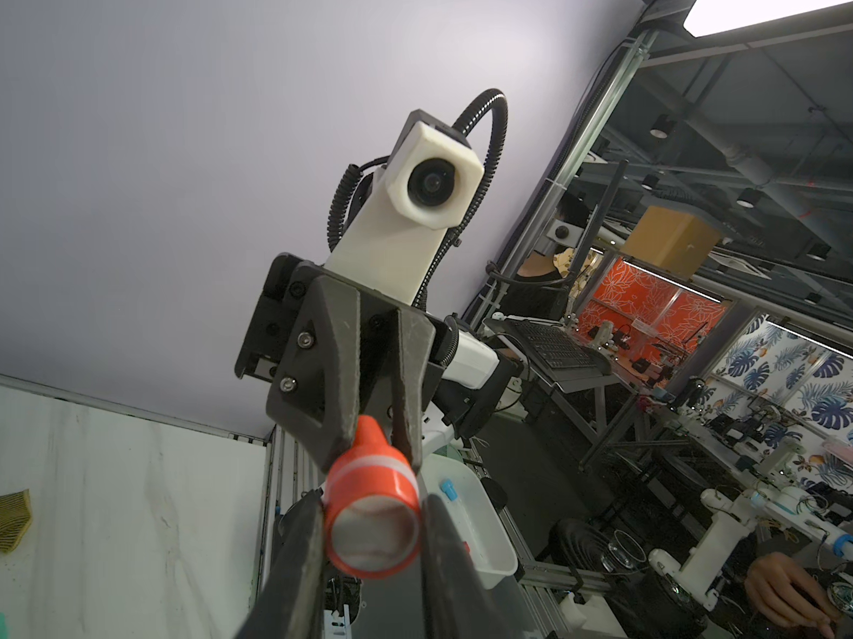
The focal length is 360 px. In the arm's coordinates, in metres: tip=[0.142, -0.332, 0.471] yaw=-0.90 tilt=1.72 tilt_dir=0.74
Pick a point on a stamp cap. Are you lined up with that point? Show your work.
Stamp cap: pixel (373, 496)
Where the gripper would land, going straight down: (377, 516)
Gap right in the picture ≈ -0.007 m
Gap up in the picture ≈ -0.009 m, ignoring height (the point only appears above the landing spot because of the viewpoint)
Picture right, in the arm's axes = (cos(yaw), sin(yaw)) = (cos(-0.90), sin(-0.90)) = (0.622, -0.783)
Picture up, in the arm's axes = (-sin(yaw), cos(yaw)) = (0.783, 0.622)
Move = gap right * picture right + gap up * picture up = -0.007 * (0.622, -0.783) + (-0.009) * (0.783, 0.622) = (-0.011, 0.000) m
Goal = tip + move = (0.142, -0.332) + (-0.011, 0.000) = (0.131, -0.332) m
Length of the move = sqrt((-0.011)^2 + 0.000^2) = 0.011 m
Lined up (within 0.02 m)? 0.011 < 0.02, so yes
